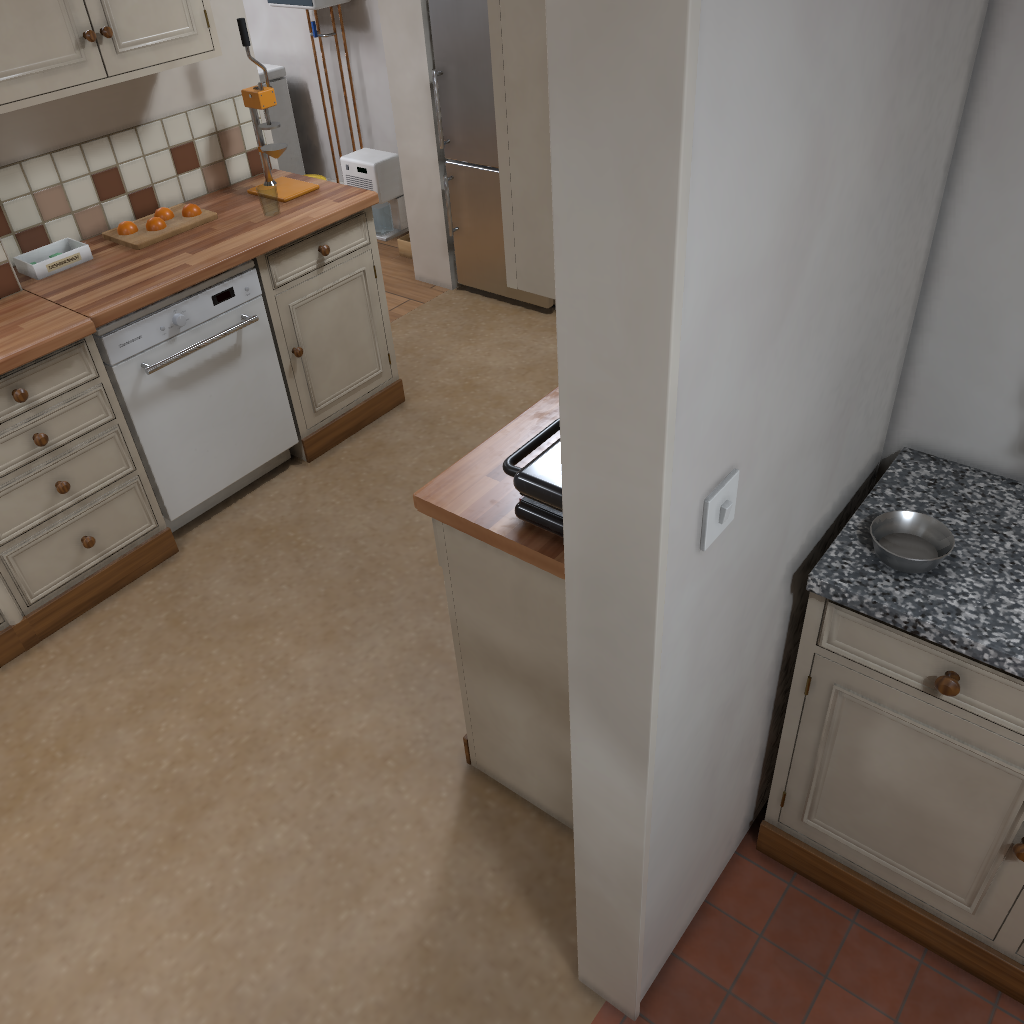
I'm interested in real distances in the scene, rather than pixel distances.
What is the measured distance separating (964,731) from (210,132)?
10.461 feet

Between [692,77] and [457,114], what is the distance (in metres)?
3.731

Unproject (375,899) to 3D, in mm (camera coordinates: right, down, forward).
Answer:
(-323, 917, 2113)

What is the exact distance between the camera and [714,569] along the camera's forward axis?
1.282 metres

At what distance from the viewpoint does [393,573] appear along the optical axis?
118.81 inches

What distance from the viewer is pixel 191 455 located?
3113mm

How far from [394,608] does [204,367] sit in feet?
3.450

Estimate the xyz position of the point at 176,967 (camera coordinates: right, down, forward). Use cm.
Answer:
(-75.7, 102.8, 201.5)

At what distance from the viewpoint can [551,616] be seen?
1.790m

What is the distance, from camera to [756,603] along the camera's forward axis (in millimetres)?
1526

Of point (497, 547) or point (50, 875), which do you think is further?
point (50, 875)

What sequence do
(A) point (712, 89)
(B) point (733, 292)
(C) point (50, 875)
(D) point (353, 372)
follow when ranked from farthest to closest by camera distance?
(D) point (353, 372) → (C) point (50, 875) → (B) point (733, 292) → (A) point (712, 89)

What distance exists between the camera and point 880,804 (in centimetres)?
181.9

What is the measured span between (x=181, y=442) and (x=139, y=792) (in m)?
1.203

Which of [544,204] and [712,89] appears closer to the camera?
[712,89]

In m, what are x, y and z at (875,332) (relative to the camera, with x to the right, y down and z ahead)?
(0.622, -0.307, 1.527)

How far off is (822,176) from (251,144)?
2982mm

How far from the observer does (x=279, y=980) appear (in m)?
1.978

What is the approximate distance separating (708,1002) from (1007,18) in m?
1.901

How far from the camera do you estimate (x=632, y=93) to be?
0.776m

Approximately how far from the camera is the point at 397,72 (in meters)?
4.225

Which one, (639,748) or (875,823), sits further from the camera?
(875,823)

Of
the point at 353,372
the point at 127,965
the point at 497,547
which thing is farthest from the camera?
the point at 353,372
